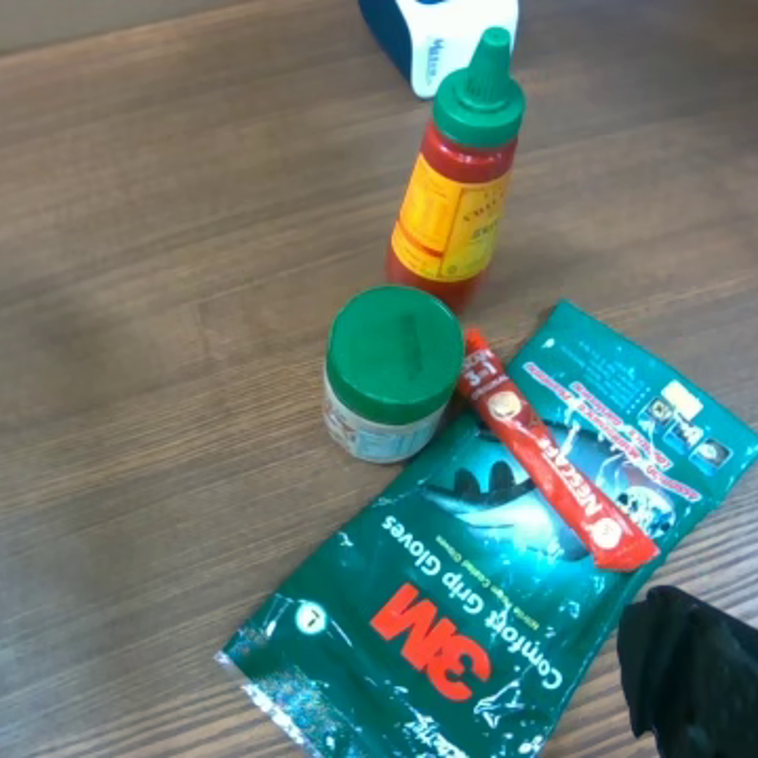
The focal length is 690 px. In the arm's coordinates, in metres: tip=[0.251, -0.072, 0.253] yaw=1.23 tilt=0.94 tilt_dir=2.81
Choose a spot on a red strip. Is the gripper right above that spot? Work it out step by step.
Red strip: at (613, 537)
Spot straight below the gripper: (314, 701)
Error right in the image ≈ 0.152 m
Error up in the image ≈ 0.076 m
Image right, in the arm's axes = (cos(yaw), sin(yaw)) = (cos(1.23), sin(1.23)) = (0.334, 0.942)
Image up, in the arm's axes = (-sin(yaw), cos(yaw)) = (-0.942, 0.334)
Move = error right × image right + error up × image up = 0.152 × (0.334, 0.942) + 0.076 × (-0.942, 0.334) = (-0.021, 0.169) m
Target = tip + move = (0.251, -0.072) + (-0.021, 0.169) = (0.230, 0.097) m
Length of the move = √((-0.021)² + 0.169²) = 0.170 m
Lined up (within 0.02 m)? 0.170 ≥ 0.02, so no
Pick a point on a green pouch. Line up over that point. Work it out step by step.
Green pouch: at (417, 649)
Spot straight below the gripper: (314, 701)
Error right in the image ≈ 0.049 m
Error up in the image ≈ 0.024 m
Image right, in the arm's axes = (cos(yaw), sin(yaw)) = (cos(1.23), sin(1.23)) = (0.334, 0.942)
Image up, in the arm's axes = (-sin(yaw), cos(yaw)) = (-0.942, 0.334)
Move = error right × image right + error up × image up = 0.049 × (0.334, 0.942) + 0.024 × (-0.942, 0.334) = (-0.006, 0.054) m
Target = tip + move = (0.251, -0.072) + (-0.006, 0.054) = (0.245, -0.018) m
Length of the move = √((-0.006)² + 0.054²) = 0.054 m
Lined up before the move (within 0.02 m)? 0.054 ≥ 0.02, so no
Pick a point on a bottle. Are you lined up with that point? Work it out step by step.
Bottle: at (441, 253)
Spot straight below the gripper: (314, 701)
Error right in the image ≈ 0.067 m
Error up in the image ≈ 0.218 m
Image right, in the arm's axes = (cos(yaw), sin(yaw)) = (cos(1.23), sin(1.23)) = (0.334, 0.942)
Image up, in the arm's axes = (-sin(yaw), cos(yaw)) = (-0.942, 0.334)
Move = error right × image right + error up × image up = 0.067 × (0.334, 0.942) + 0.218 × (-0.942, 0.334) = (-0.183, 0.136) m
Target = tip + move = (0.251, -0.072) + (-0.183, 0.136) = (0.068, 0.064) m
Length of the move = √((-0.183)² + 0.136²) = 0.228 m
Lined up (within 0.02 m)? 0.228 ≥ 0.02, so no
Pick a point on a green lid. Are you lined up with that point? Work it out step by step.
Green lid: at (392, 356)
Spot straight below the gripper: (314, 701)
Error right in the image ≈ 0.036 m
Error up in the image ≈ 0.146 m
Image right, in the arm's axes = (cos(yaw), sin(yaw)) = (cos(1.23), sin(1.23)) = (0.334, 0.942)
Image up, in the arm's axes = (-sin(yaw), cos(yaw)) = (-0.942, 0.334)
Move = error right × image right + error up × image up = 0.036 × (0.334, 0.942) + 0.146 × (-0.942, 0.334) = (-0.126, 0.083) m
Target = tip + move = (0.251, -0.072) + (-0.126, 0.083) = (0.125, 0.011) m
Length of the move = √((-0.126)² + 0.083²) = 0.151 m
Lined up (within 0.02 m)? 0.151 ≥ 0.02, so no
